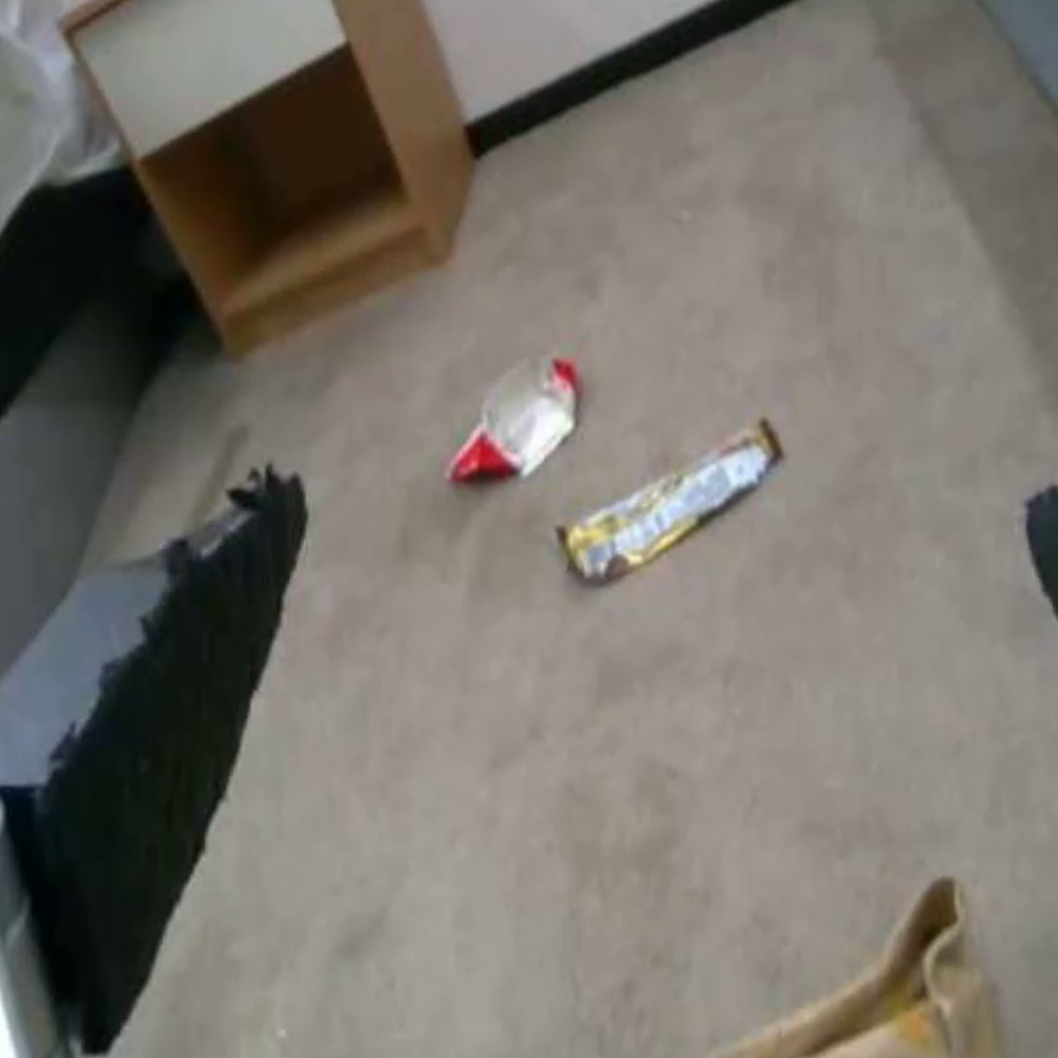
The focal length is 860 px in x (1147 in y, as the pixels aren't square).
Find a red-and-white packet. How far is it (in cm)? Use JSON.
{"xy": [514, 424], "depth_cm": 90.9}
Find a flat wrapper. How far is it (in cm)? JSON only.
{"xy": [670, 504], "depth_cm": 76.5}
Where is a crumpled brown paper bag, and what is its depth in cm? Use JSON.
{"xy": [896, 986], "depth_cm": 41.0}
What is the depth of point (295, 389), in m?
1.26
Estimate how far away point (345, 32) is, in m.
1.18
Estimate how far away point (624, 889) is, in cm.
56.1
